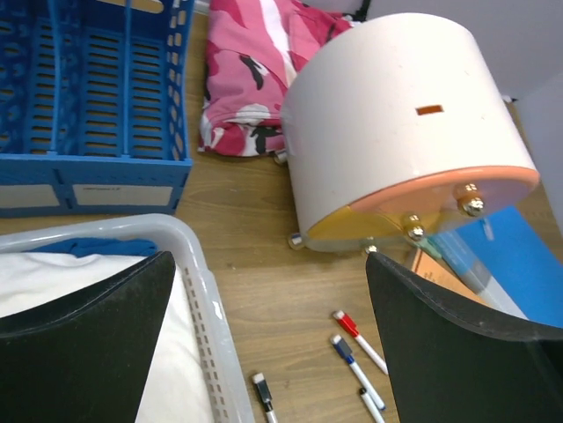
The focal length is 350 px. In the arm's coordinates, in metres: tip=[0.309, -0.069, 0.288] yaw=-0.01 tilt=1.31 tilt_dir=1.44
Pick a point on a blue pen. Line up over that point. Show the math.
Blue pen: at (339, 344)
Where the gripper would land: (193, 312)
Gap right in the image ~ 0.198 m
Gap up in the image ~ -0.018 m
Image right, in the arm's axes = (cos(yaw), sin(yaw)) = (cos(-0.01), sin(-0.01)) = (1.000, -0.010)
Image up, in the arm's axes = (-sin(yaw), cos(yaw)) = (0.010, 1.000)
Move = gap right * image right + gap up * image up = 0.198 * (1.000, -0.010) + (-0.018) * (0.010, 1.000) = (0.198, -0.020) m
New position = tip + move = (0.309, -0.069) + (0.198, -0.020) = (0.507, -0.089) m
Length of the move = sqrt(0.198**2 + (-0.020)**2) = 0.199 m
Lined up already (within 0.02 m)? 0.199 >= 0.02, so no
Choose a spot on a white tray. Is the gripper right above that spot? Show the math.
White tray: at (169, 233)
Where the gripper would land: (193, 312)
Gap right in the image ~ -0.030 m
Gap up in the image ~ 0.065 m
Image right, in the arm's axes = (cos(yaw), sin(yaw)) = (cos(-0.01), sin(-0.01)) = (1.000, -0.010)
Image up, in the arm's axes = (-sin(yaw), cos(yaw)) = (0.010, 1.000)
Move = gap right * image right + gap up * image up = -0.030 * (1.000, -0.010) + 0.065 * (0.010, 1.000) = (-0.029, 0.065) m
New position = tip + move = (0.309, -0.069) + (-0.029, 0.065) = (0.280, -0.004) m
Length of the move = sqrt((-0.029)**2 + 0.065**2) = 0.071 m
Lined up (within 0.02 m)? 0.071 >= 0.02, so no
